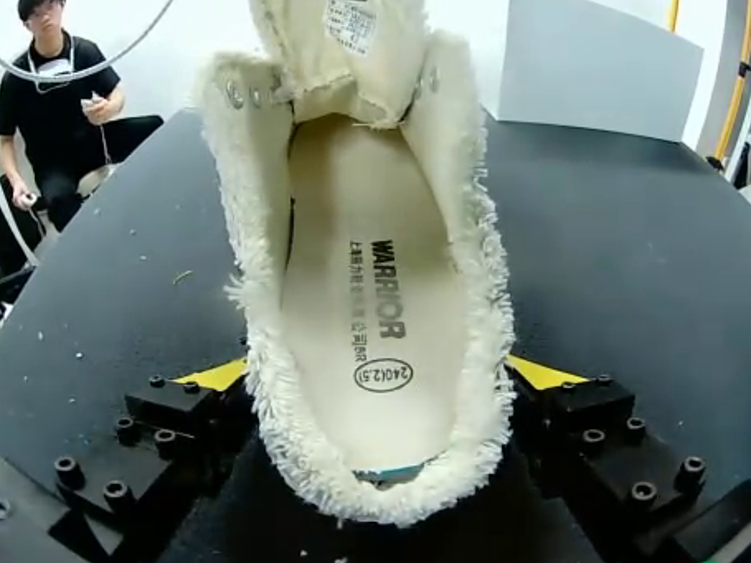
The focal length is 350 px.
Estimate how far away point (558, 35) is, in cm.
25.8
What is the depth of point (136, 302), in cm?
14.4
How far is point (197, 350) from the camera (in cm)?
12.6
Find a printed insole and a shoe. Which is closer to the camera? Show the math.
Printed insole: at (372, 293), depth ≈ 12.1 cm
Shoe: at (345, 137), depth ≈ 16.2 cm
Comparison: 12.1 < 16.2
Closer to the camera: printed insole
